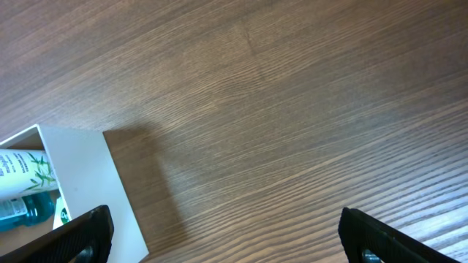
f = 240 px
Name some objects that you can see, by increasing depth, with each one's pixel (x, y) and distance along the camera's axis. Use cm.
- white bottle: [23, 172]; 24.5 cm
- white box: [81, 161]; 27.6 cm
- teal bottle: [33, 210]; 30.7 cm

